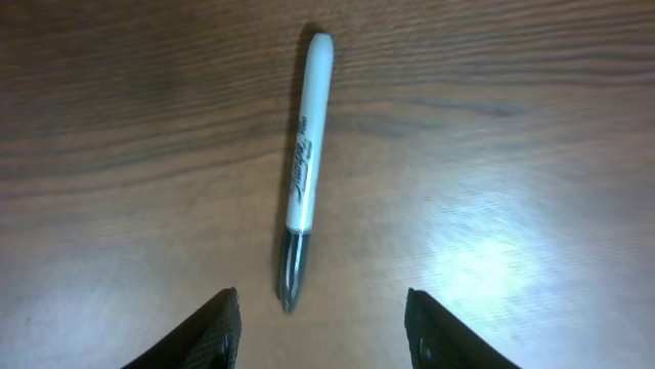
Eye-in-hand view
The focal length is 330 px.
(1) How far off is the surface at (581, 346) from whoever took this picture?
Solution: 0.199 metres.
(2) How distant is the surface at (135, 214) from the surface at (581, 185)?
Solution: 0.225 metres.
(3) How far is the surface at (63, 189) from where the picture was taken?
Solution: 0.161 metres.
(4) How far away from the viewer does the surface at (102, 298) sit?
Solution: 0.182 metres.
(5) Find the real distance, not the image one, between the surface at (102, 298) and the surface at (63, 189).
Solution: 0.065 metres.
